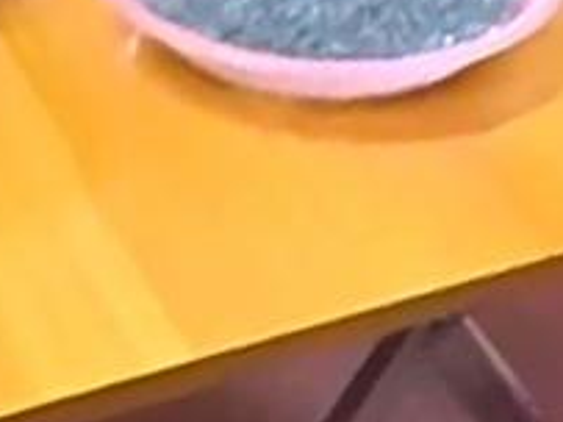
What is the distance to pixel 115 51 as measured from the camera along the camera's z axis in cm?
68.2

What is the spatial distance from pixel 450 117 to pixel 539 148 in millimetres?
49

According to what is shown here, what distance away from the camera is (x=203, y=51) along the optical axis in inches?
22.62

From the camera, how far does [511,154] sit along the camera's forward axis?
644 mm

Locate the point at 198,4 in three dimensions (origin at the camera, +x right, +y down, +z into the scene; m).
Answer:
(-0.034, -0.085, 0.637)

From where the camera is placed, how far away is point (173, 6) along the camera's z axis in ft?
2.081

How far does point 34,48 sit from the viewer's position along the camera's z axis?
653mm

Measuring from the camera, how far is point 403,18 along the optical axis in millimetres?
625

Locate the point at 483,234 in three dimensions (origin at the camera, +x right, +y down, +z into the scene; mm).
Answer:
(88, 10, 677)

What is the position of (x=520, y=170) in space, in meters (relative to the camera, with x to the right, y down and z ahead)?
(0.101, -0.017, 0.654)

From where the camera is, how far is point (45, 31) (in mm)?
654

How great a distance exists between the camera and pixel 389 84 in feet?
1.959

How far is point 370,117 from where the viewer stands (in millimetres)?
611
